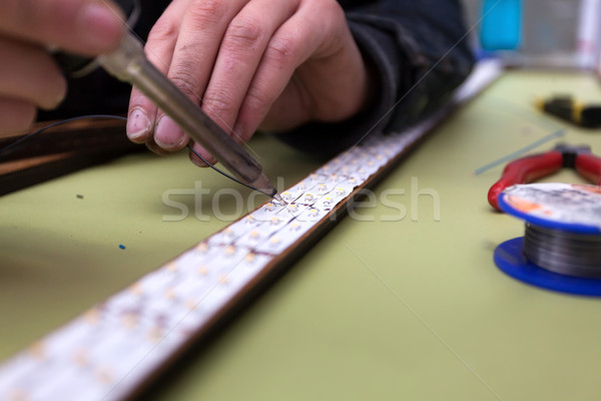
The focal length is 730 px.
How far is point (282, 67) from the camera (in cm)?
45.7
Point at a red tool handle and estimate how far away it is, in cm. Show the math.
Location: (526, 172)
Edges: (488, 193), (600, 159)
Size in pixels = √((600 - 488)² + (193 - 159)²) = 117 px
Real size ≈ 7.5 cm
Depth = focal length · real size / size in pixels = 730 · 7.5 / 117 = 46.8 cm
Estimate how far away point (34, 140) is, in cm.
48.4
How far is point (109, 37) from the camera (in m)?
0.303
